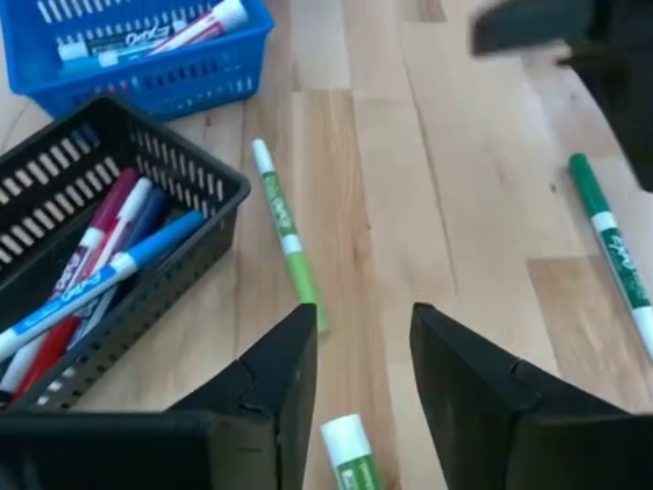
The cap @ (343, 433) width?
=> I'd say 1.8 centimeters.
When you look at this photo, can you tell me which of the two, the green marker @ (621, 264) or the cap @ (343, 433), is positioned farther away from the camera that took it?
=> The green marker, it's more distant.
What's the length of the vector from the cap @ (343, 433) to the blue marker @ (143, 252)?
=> Just about 13.3 centimeters.
